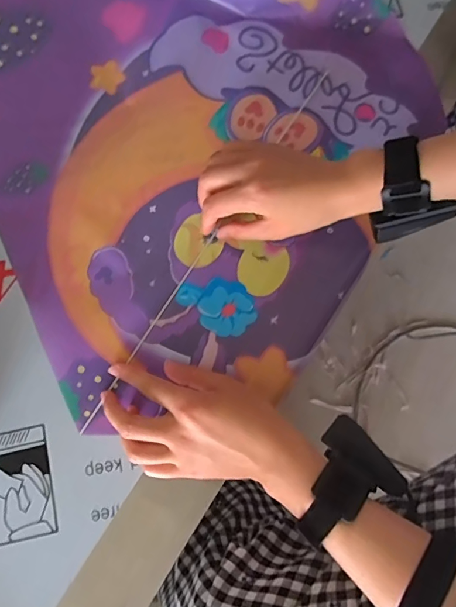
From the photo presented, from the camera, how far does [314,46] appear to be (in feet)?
1.546

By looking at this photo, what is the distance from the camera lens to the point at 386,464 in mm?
360

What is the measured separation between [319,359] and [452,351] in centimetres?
26.4

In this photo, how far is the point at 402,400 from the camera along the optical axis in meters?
0.872

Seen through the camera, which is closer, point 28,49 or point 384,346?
point 28,49

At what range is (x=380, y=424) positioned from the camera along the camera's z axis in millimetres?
860

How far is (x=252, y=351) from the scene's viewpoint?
1.341 feet

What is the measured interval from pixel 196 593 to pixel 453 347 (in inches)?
28.26

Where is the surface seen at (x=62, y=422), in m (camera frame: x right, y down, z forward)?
(-0.147, 0.105, 0.390)

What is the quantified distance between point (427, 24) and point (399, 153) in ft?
0.841

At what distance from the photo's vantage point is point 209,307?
0.415 m

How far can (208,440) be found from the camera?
35.4cm

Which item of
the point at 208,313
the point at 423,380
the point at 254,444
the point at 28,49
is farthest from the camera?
the point at 423,380

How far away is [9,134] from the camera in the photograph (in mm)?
438

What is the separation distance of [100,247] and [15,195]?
10.0 cm

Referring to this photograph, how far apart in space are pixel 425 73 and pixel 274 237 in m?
0.255

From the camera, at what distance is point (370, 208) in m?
0.368

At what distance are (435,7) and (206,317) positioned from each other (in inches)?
16.84

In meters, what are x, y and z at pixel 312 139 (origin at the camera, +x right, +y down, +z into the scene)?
(0.086, -0.168, 0.453)

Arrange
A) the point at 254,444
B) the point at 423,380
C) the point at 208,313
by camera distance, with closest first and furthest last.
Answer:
the point at 254,444 → the point at 208,313 → the point at 423,380

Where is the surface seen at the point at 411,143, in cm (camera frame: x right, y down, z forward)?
(14.5, -12.7, 35.3)

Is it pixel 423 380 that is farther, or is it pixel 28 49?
pixel 423 380

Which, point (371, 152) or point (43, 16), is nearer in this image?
point (371, 152)
